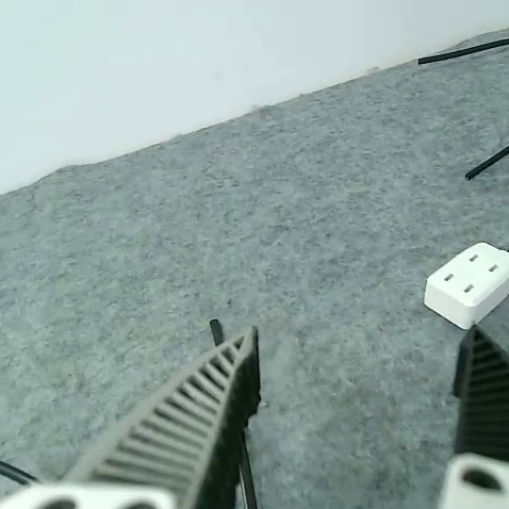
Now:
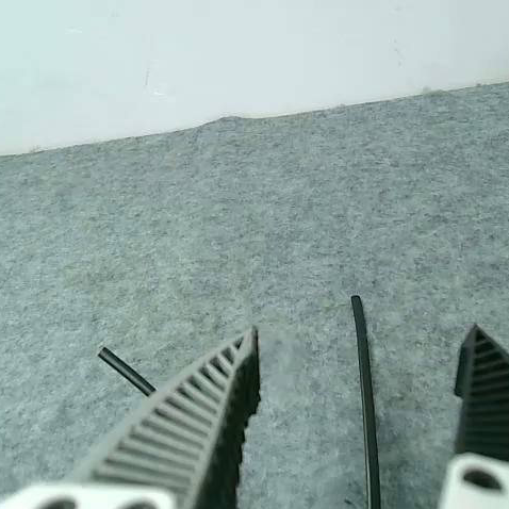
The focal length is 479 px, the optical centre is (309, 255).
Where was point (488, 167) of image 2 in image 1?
[317, 171]
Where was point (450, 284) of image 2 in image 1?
[298, 287]
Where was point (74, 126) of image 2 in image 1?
out of view
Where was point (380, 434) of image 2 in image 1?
[251, 445]
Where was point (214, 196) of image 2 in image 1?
[60, 252]
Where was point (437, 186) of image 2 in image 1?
[275, 198]
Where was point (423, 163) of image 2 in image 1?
[260, 178]
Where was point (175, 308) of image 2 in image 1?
[33, 378]
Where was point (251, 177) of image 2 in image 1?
[97, 224]
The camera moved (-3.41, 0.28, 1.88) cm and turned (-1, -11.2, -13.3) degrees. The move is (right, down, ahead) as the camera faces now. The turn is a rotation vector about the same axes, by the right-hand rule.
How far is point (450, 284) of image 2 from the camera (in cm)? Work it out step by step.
Match in image 1: (298, 287)
Lens distortion: small
Without the rotation = (298, 287) rotated by (1, 11.2, 13.3) degrees = (385, 287)
Parallax in x = 385 - 450 = -65 px
Pixels from centre = 385 - 309 = 76 px
Depth = (focal length * move right - pixels from centre * move ahead) / parallax = (479 * (-3.41) - 76 * 1.88) / (-65) = (-1633.39 - 142.88) / (-65) = -1776.27 / (-65) = 27.3 cm
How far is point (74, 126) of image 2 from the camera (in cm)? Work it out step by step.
Match in image 1: out of view, so can't triangulate
Depth ~ 45.9 cm
